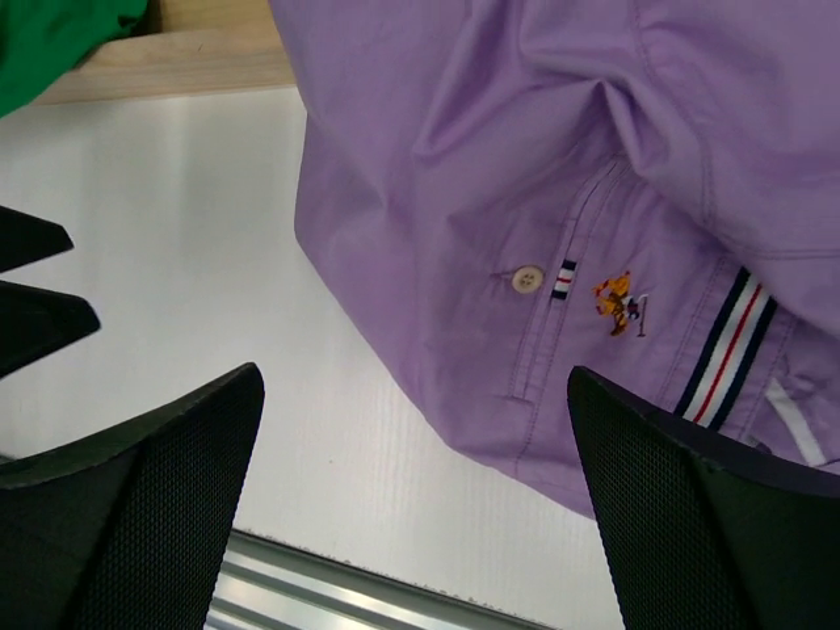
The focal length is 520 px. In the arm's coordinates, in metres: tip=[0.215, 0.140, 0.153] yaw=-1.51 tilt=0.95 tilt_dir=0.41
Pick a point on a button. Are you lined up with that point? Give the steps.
Button: at (529, 278)
Spot straight below the gripper: (521, 348)
Offset right in the image: about 0.008 m
Offset up in the image: about 0.035 m
Image right, in the arm's axes = (cos(yaw), sin(yaw)) = (cos(-1.51), sin(-1.51)) = (0.061, -0.998)
Image up, in the arm's axes = (-sin(yaw), cos(yaw)) = (0.998, 0.061)
Move = offset right * image right + offset up * image up = 0.008 * (0.061, -0.998) + 0.035 * (0.998, 0.061) = (0.035, -0.006) m
New position = tip + move = (0.215, 0.140) + (0.035, -0.006) = (0.250, 0.134) m
Length of the move = sqrt(0.035^2 + (-0.006)^2) = 0.036 m
Lined up (within 0.02 m)? 0.036 >= 0.02, so no
